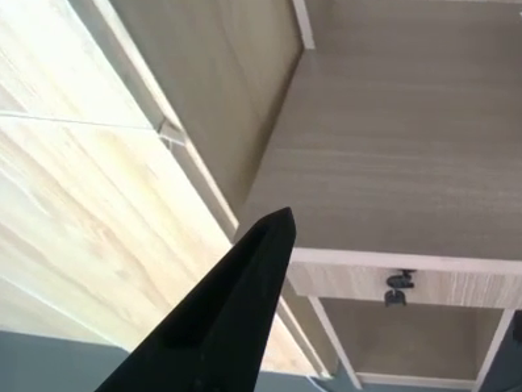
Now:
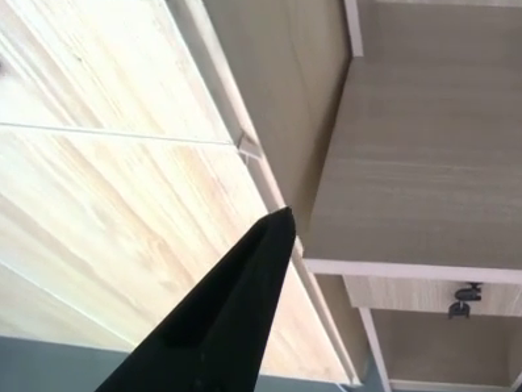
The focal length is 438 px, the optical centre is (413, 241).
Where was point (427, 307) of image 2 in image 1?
[368, 295]
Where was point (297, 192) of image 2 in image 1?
[234, 180]
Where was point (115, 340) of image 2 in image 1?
[83, 331]
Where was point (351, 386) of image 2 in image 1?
[321, 379]
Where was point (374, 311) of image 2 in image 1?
[322, 300]
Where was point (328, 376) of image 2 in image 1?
[296, 369]
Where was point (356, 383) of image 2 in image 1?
[326, 376]
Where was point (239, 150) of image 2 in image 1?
[161, 135]
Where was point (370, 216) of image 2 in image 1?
[303, 203]
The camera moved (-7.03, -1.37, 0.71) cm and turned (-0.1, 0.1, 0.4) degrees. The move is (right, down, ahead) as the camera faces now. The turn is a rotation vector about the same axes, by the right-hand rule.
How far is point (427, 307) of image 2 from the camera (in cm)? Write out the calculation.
Match in image 1: (368, 295)
Lens distortion: small
Corrected for the turn = (368, 295) rotated by (0.1, -0.1, -0.4) degrees = (368, 295)
Shift in x = 368 - 427 = -59 px
Pixels from centre = 368 - 413 = -45 px
Depth = (focal length · move right - pixels from centre · move ahead) / shift = (438 · (-7.03) - (-45) · 0.71) / (-59) = (-3079.14 - (-31.95)) / (-59) = -3047.19 / (-59) = 51.6 cm
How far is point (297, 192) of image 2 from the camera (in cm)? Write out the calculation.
Match in image 1: (234, 180)
Lens distortion: small
Corrected for the turn = (234, 180) rotated by (0.1, -0.1, -0.4) degrees = (233, 180)
Shift in x = 233 - 297 = -64 px
Pixels from centre = 233 - 413 = -180 px
Depth = (focal length · move right - pixels from centre · move ahead) / shift = (438 · (-7.03) - (-180) · 0.71) / (-64) = (-3079.14 - (-127.8)) / (-64) = -2951.34 / (-64) = 46.1 cm
